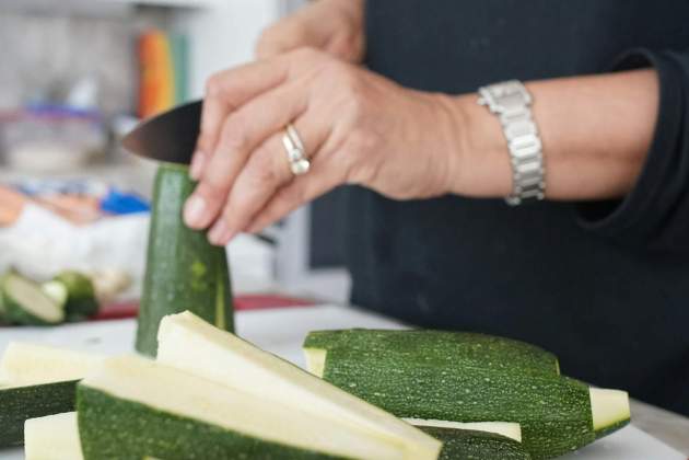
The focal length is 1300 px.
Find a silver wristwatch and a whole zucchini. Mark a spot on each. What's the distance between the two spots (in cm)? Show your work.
Silver wristwatch: at (518, 138), depth: about 71.1 cm
Whole zucchini: at (179, 264), depth: about 74.4 cm
Gap in the image plane: about 20.1 cm
Depth gap = 74.4 - 71.1 = 3.3 cm
Total distance = sqrt(gap in the image plane^2 + depth gap^2) = sqrt(20.1^2 + 3.3^2) = 20.4 cm
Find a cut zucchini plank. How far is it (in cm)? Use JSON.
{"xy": [431, 348], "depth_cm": 59.1}
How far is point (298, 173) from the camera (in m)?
0.736
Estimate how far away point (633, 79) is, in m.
0.706
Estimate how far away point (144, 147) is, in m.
0.756
